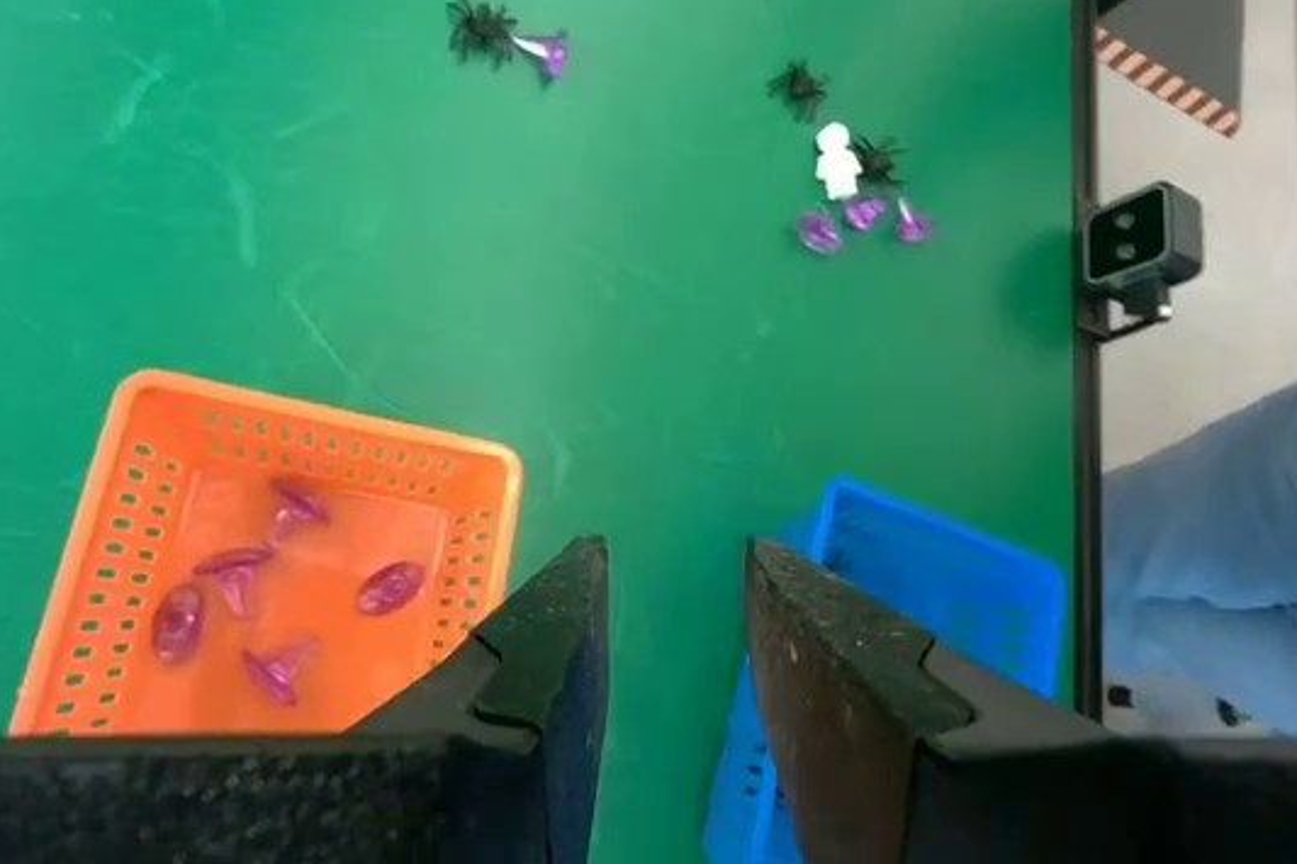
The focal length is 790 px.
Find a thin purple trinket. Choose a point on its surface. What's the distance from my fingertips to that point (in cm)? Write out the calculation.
Where the fingertips would meet: at (680, 570), depth ≈ 11.0 cm
Thin purple trinket: at (392, 585), depth ≈ 27.2 cm
Ahead = object depth − fingertip depth = 27.2 − 11.0 = 16.2 cm
Right of the fingertips ≈ -8.4 cm
Down from the fingertips ≈ 3.4 cm
Straight-line distance = √(ahead² + right² + down²) = √(16.2² + (-8.4)² + 3.4²) = 18.6 cm
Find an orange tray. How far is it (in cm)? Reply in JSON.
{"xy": [414, 485], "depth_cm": 26.4}
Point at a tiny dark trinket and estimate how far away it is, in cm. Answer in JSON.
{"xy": [799, 86], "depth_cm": 38.3}
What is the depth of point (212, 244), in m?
0.278
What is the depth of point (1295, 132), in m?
1.981
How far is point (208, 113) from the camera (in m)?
0.286
